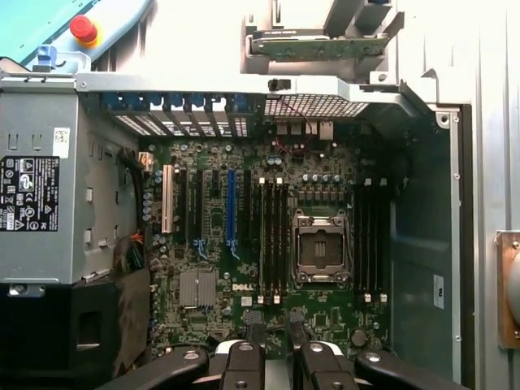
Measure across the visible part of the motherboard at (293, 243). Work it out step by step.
Real size ≈ 31.8 cm
Opposite edges: (146, 253), (388, 238)
Apparent size = √((388 − 146)² + (253 − 238)²) = 242 px
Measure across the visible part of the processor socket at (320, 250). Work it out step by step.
Real size ≈ 8.6 cm
Opposite edges: (320, 216), (320, 282)
Apparent size = 282 − 216 = 66 px
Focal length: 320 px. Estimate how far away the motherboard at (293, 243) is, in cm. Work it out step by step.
Distance = focal length × real size ÷ apparent size = 320 × 31.8 ÷ 242 = 42.0 cm
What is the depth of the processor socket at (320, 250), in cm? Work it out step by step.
Distance = focal length × real size ÷ apparent size = 320 × 8.6 ÷ 66 = 41.7 cm
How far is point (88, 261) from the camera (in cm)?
29.6
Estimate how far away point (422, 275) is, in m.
0.345
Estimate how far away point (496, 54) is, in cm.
45.9
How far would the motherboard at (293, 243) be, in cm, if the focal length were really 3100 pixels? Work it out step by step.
Distance = focal length × real size ÷ apparent size = 3100 × 31.8 ÷ 242 = 407.4 cm
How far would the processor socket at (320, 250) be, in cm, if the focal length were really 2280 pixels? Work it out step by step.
Distance = focal length × real size ÷ apparent size = 2280 × 8.6 ÷ 66 = 297.1 cm
